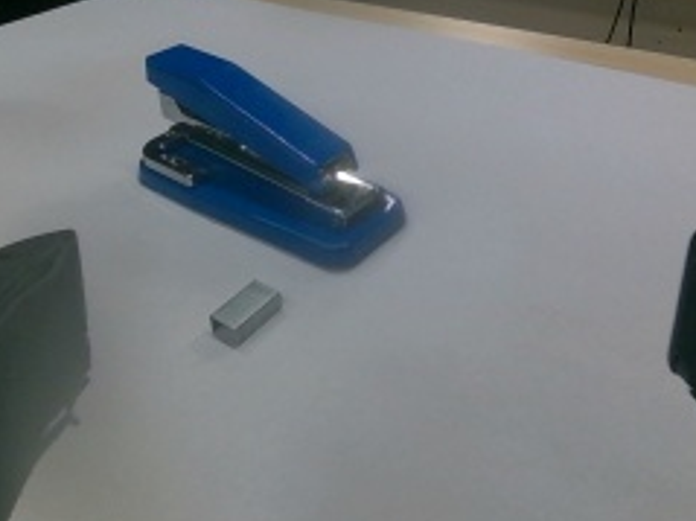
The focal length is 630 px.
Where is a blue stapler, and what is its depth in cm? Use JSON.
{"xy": [248, 161], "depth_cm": 27.8}
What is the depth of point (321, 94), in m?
0.387
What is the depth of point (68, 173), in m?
0.326
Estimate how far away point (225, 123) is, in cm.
27.4
